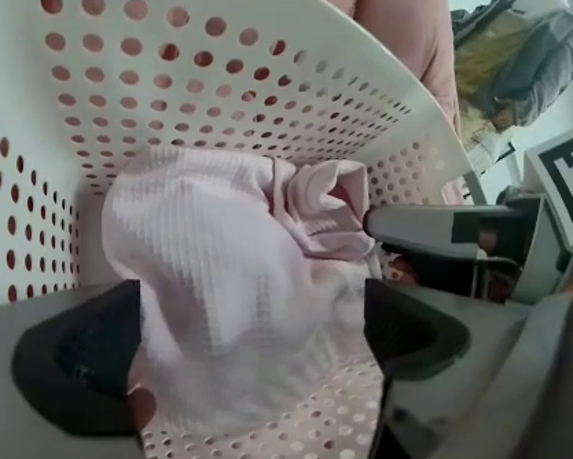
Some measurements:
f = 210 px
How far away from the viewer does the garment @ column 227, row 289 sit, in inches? Approximately 4.7 inches
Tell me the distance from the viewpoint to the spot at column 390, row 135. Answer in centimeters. Approximately 20.5 centimeters
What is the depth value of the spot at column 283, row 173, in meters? Approximately 0.164 meters
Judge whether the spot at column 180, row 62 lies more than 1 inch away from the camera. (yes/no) Yes
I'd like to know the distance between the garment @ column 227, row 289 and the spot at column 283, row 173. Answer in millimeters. Approximately 97 millimeters
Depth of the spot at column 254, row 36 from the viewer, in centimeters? Approximately 6.3 centimeters
